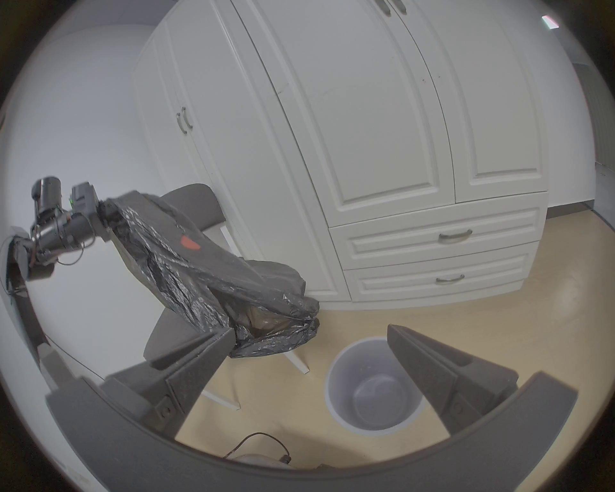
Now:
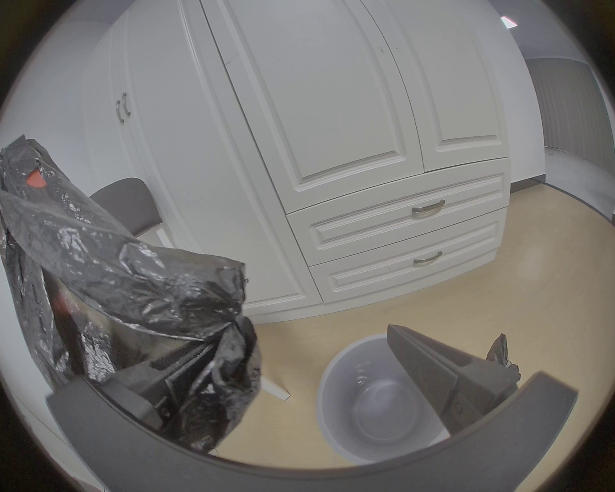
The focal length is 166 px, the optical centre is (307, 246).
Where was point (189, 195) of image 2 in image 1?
[249, 202]
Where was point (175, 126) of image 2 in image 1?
[236, 145]
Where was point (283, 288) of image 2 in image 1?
[320, 284]
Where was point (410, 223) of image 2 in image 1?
[436, 246]
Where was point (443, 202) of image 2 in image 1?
[470, 231]
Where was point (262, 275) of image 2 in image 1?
[304, 271]
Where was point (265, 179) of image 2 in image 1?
[313, 198]
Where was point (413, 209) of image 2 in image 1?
[440, 236]
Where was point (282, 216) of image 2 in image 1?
[326, 228]
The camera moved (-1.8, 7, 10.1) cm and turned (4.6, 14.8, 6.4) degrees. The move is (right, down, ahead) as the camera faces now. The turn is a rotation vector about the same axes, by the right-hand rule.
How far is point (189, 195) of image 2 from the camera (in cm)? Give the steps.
Same point in image 1: (249, 202)
Lens distortion: too large to triangulate
Depth by eye ≈ 42.5 cm
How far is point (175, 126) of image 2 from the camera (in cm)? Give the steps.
Same point in image 1: (236, 145)
Lens distortion: too large to triangulate
Depth by eye ≈ 32.3 cm
